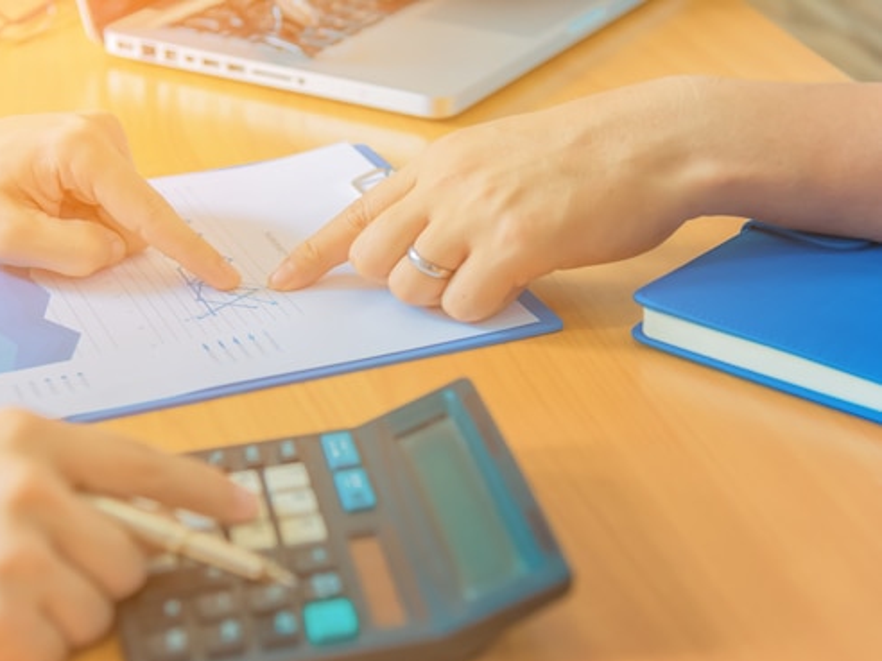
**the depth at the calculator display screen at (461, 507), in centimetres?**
69.2 centimetres

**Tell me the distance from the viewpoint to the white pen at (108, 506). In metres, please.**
0.670 metres

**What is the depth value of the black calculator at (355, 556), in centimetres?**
68.3 centimetres

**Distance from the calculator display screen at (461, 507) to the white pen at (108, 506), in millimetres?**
119 millimetres

